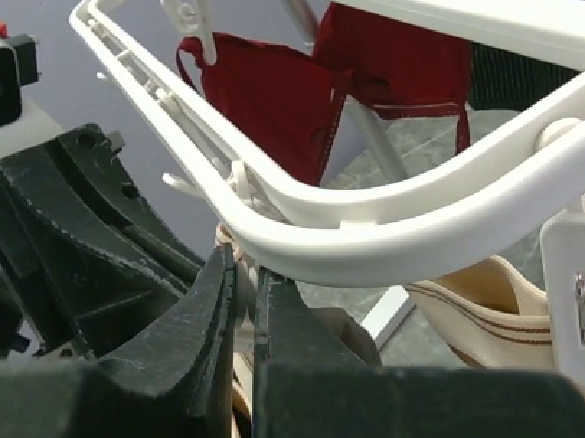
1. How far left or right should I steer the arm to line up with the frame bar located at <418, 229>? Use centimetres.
Right 3.2 centimetres
